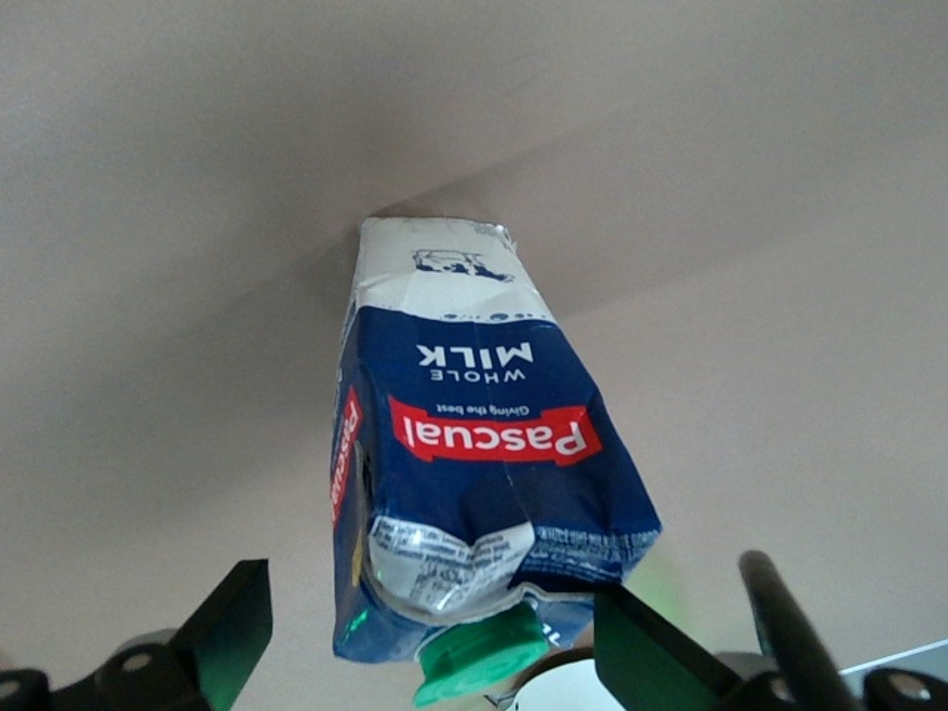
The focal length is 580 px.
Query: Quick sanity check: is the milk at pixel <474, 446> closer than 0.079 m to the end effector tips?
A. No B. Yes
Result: B. Yes
